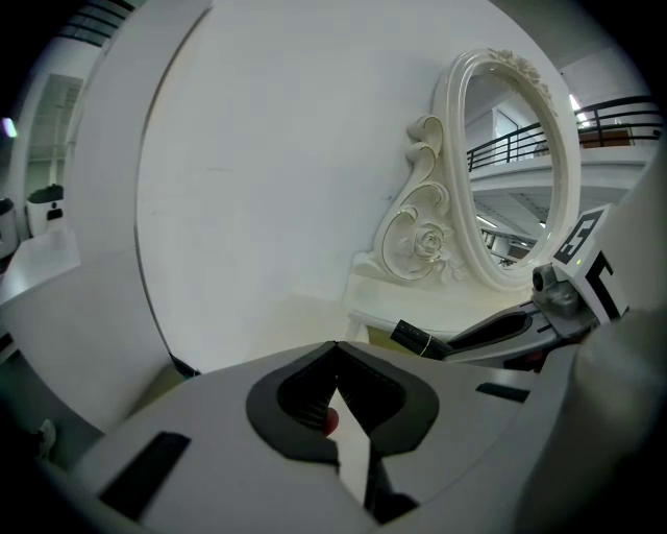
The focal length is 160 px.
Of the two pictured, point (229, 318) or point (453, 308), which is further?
point (229, 318)

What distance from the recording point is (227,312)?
38.8cm

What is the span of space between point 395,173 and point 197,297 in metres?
0.61

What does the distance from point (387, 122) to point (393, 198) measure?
0.510 ft

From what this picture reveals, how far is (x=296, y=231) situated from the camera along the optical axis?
0.31m

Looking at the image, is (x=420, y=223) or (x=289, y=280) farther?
(x=289, y=280)

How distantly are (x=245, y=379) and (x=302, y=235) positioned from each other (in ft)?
0.92

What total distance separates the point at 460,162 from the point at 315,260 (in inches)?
13.20

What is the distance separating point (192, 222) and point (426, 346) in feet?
1.75

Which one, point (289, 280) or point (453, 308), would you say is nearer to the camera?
point (453, 308)

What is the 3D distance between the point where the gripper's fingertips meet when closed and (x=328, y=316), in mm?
205

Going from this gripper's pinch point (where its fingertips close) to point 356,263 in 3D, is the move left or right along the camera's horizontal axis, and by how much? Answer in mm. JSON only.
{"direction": "right", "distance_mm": 33}

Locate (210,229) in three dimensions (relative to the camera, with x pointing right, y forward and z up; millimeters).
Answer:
(-306, 320, 88)

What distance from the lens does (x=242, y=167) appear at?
0.28 metres

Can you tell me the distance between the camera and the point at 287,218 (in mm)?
306

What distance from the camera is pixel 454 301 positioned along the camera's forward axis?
28.4cm

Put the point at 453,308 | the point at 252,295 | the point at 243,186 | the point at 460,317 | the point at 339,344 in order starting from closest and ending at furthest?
the point at 339,344
the point at 460,317
the point at 453,308
the point at 243,186
the point at 252,295

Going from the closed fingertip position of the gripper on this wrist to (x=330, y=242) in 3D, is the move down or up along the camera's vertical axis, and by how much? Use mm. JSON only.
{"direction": "up", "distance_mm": 101}

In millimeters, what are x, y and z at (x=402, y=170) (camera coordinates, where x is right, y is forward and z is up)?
(129, 262, 184)

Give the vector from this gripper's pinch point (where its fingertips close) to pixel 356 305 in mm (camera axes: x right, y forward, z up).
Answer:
(20, 89, 3)

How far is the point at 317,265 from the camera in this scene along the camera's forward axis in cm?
33.1

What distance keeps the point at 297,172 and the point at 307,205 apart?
7.0 centimetres

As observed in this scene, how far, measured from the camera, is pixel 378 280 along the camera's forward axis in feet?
0.97

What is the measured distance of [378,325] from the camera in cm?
17.8

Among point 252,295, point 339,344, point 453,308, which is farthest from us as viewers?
point 252,295

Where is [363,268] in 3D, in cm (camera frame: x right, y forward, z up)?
(5.2, 29.2, -0.5)

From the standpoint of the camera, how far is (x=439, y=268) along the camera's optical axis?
28.1 cm
